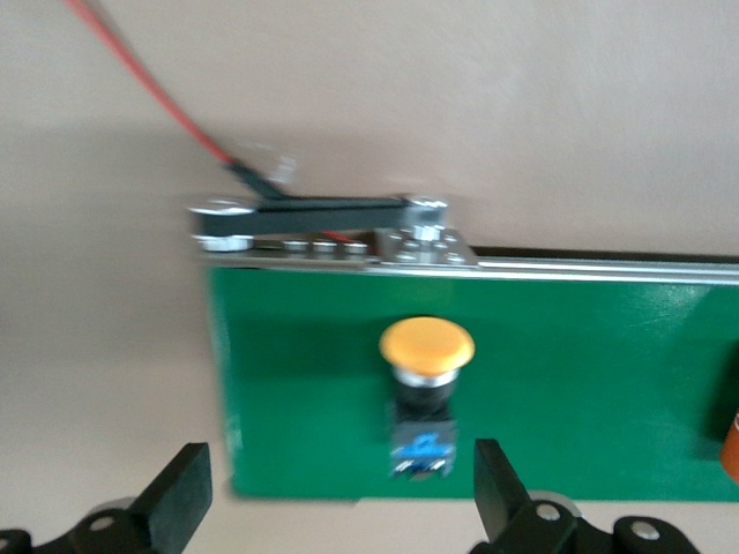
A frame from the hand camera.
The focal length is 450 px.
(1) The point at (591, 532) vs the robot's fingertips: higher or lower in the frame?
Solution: lower
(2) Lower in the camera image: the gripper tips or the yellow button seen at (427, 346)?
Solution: the gripper tips
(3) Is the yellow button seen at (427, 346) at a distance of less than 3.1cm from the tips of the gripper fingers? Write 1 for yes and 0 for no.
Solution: 0
